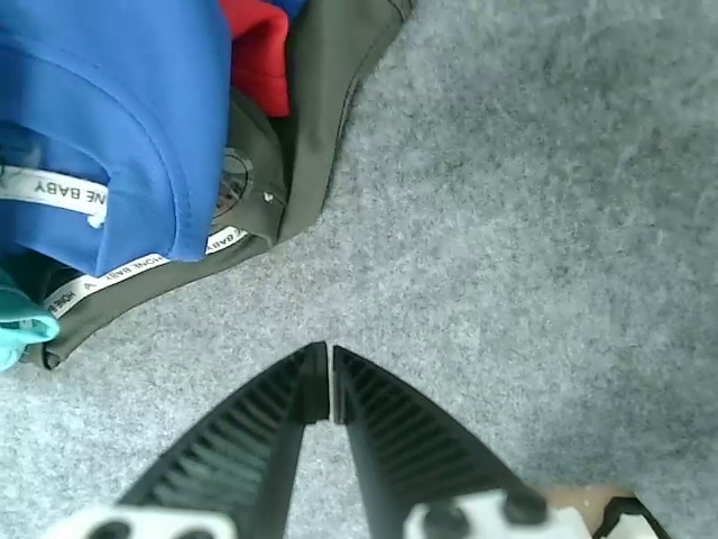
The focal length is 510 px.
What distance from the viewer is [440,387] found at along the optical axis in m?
0.235

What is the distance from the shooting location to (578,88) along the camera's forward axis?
0.668ft

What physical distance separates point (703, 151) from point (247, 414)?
0.205 meters

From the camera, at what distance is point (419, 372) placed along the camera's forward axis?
0.235 meters

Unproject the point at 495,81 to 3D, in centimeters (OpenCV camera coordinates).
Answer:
(5.6, -7.7, 20.6)

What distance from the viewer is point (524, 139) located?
0.689 ft

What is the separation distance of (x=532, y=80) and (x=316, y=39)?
87 millimetres

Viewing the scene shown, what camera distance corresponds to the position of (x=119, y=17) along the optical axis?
14.3 cm

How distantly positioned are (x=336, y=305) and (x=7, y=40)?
0.151 metres

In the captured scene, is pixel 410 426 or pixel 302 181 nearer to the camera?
pixel 410 426

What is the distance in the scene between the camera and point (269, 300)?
0.237 meters

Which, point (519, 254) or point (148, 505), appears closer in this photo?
point (148, 505)

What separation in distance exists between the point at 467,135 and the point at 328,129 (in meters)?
0.058

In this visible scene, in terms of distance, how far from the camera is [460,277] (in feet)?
0.736

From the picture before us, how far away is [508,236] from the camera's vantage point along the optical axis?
0.219 meters

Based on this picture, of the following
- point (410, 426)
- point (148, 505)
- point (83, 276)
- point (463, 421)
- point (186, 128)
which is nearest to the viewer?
point (148, 505)

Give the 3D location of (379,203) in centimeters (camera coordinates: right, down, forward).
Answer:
(1.0, -2.9, 22.1)

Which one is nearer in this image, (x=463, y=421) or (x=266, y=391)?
(x=266, y=391)

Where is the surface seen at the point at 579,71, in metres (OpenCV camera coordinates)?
(0.088, -0.079, 0.202)

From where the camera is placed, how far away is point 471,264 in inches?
8.77

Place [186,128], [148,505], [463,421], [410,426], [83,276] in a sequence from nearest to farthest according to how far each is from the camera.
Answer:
[148,505] → [410,426] → [186,128] → [83,276] → [463,421]

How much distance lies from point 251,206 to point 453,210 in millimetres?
86

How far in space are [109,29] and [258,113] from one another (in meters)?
0.059
